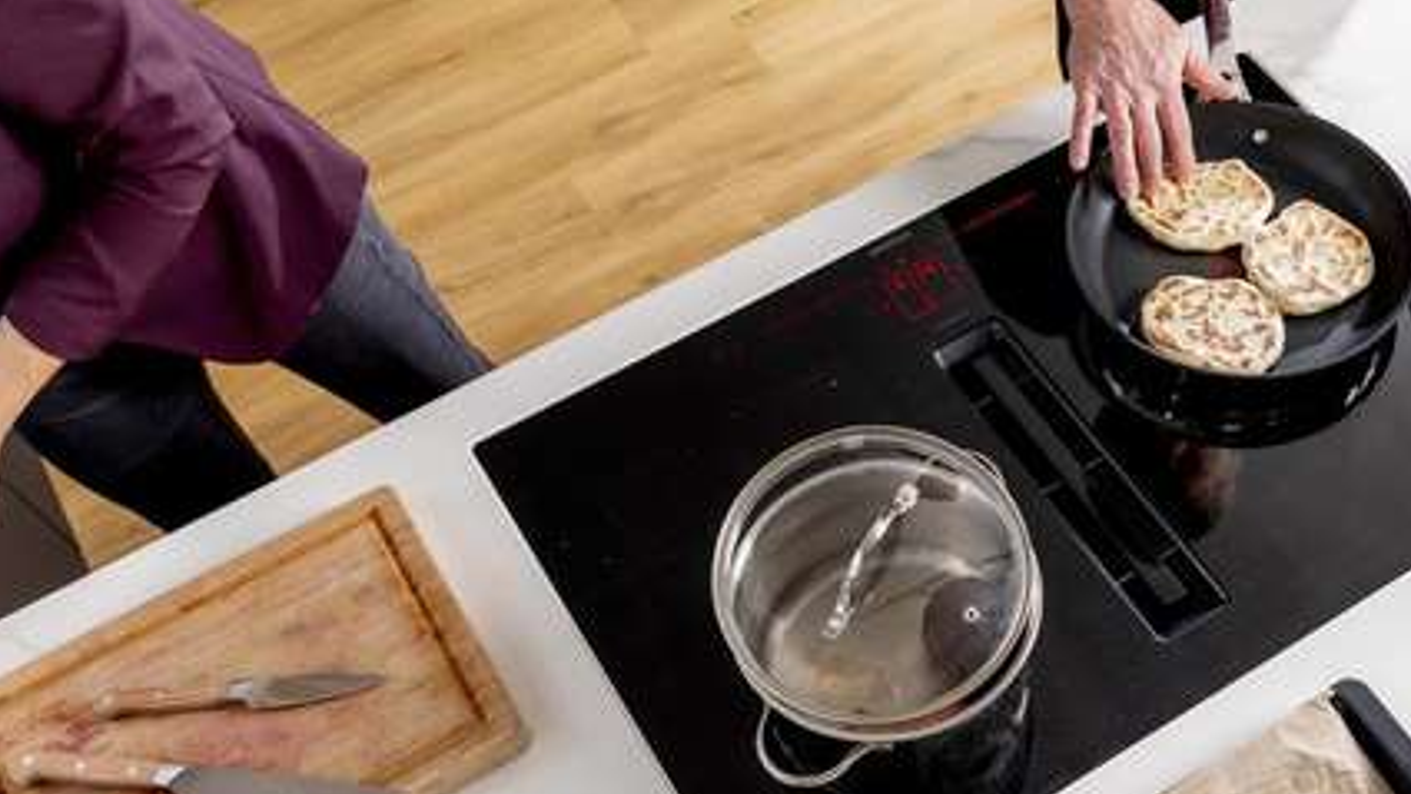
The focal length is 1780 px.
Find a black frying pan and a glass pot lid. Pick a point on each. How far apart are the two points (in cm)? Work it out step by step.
Black frying pan: at (1306, 337), depth: about 141.3 cm
Glass pot lid: at (871, 579), depth: about 126.2 cm
Offset across the image: about 38.8 cm
Depth offset = 141.3 - 126.2 = 15.1 cm
Distance = sqrt(offset across the image^2 + depth offset^2) = sqrt(38.8^2 + 15.1^2) = 41.6 cm
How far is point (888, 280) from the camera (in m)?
1.472
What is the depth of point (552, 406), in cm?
143.1
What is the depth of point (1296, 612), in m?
1.323
